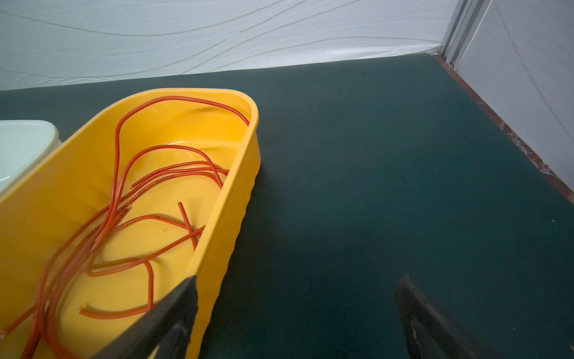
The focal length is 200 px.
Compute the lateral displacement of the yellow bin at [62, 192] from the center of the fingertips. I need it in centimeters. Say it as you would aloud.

Left nineteen centimetres

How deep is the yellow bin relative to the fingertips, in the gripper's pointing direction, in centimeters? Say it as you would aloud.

Eight centimetres

